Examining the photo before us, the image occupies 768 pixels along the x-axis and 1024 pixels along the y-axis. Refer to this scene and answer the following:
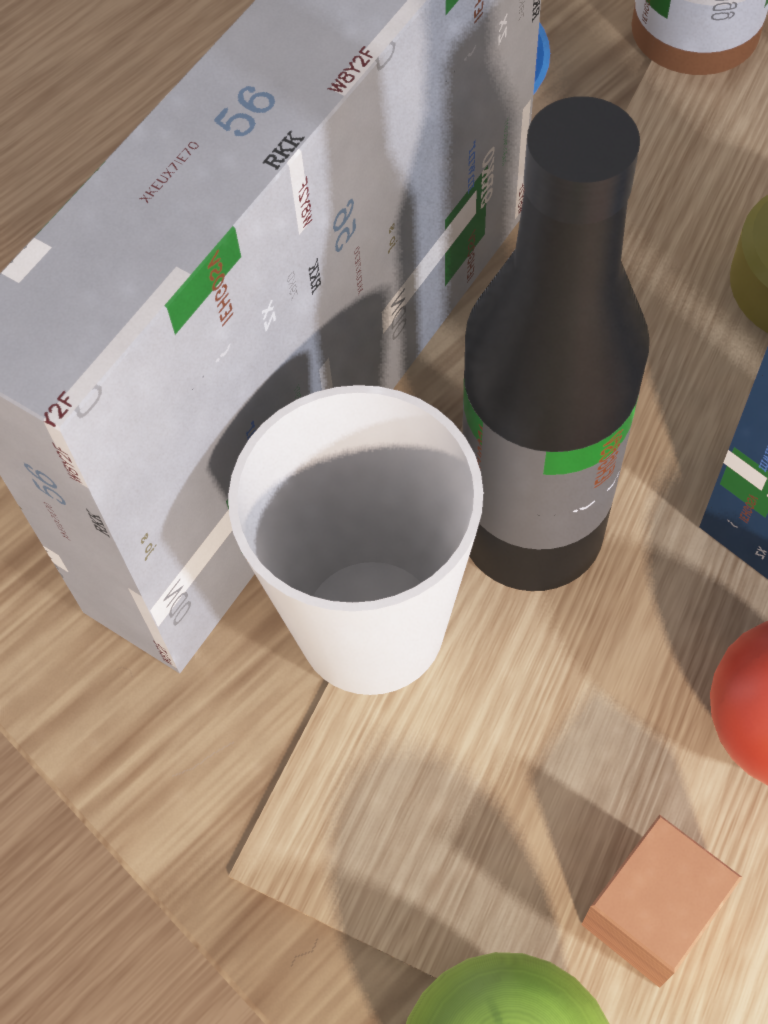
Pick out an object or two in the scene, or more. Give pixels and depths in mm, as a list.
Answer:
- block (660, 901): 460 mm
- cup (359, 529): 537 mm

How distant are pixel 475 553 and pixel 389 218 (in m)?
0.139

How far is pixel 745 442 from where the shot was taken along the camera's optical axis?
493mm

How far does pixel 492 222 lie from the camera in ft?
1.998

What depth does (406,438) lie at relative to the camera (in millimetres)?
480

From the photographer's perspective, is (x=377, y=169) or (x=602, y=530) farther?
(x=602, y=530)

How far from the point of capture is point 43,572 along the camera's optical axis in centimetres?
56.9

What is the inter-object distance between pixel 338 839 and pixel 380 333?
0.660ft

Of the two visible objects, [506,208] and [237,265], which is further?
[506,208]

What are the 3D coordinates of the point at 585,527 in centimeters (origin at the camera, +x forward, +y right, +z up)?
(51.2, 7.6, -0.6)

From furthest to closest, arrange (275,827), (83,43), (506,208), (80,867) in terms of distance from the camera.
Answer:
(83,43), (80,867), (506,208), (275,827)

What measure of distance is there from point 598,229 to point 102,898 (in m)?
0.953

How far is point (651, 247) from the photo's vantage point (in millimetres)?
630

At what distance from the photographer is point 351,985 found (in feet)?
1.604

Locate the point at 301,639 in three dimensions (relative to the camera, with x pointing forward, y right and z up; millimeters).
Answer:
(490, -30, -46)

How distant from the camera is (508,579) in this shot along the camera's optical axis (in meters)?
0.548

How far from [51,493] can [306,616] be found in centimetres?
9.1

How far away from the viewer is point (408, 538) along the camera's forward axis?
0.534 metres
